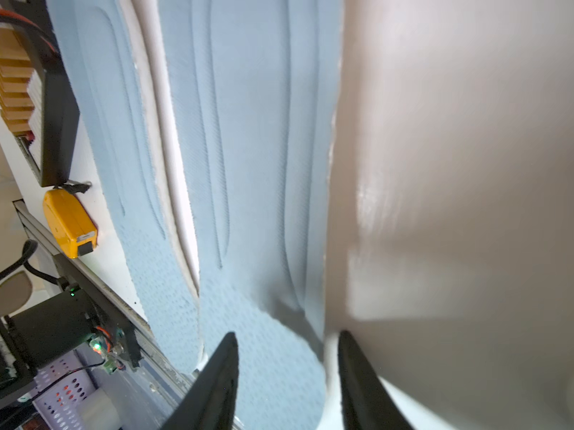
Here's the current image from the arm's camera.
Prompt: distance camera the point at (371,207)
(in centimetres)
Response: 7.5 centimetres

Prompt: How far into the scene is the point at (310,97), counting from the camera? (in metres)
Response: 0.072 metres

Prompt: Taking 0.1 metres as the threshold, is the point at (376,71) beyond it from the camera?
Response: no

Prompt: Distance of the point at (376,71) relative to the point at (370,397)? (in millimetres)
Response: 81 millimetres

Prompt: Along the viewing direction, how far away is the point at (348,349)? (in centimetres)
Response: 8.7 centimetres

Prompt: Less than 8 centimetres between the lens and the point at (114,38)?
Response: no

